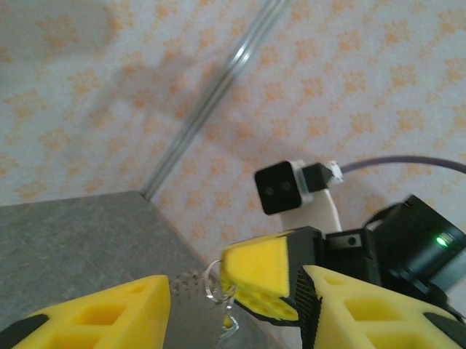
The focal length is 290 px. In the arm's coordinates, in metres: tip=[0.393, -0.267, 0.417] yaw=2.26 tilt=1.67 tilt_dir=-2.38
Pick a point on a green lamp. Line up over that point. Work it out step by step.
Green lamp: pixel (439, 239)
Going straight down, the gripper lands: below the picture
Offset right in the picture: about 0.166 m
Offset up in the picture: about 0.121 m
Picture right, in the arm's axes = (cos(yaw), sin(yaw)) = (cos(2.26), sin(2.26)) = (-0.636, 0.772)
Picture up, in the arm's axes = (-sin(yaw), cos(yaw)) = (-0.772, -0.636)
Move = offset right * picture right + offset up * picture up = 0.166 * (-0.636, 0.772) + 0.121 * (-0.772, -0.636) = (-0.199, 0.051) m
Goal = tip + move = (0.393, -0.267) + (-0.199, 0.051) = (0.194, -0.216) m
Length of the move = sqrt((-0.199)^2 + 0.051^2) = 0.205 m
Lined up before moving (within 0.02 m)? 0.205 >= 0.02, so no
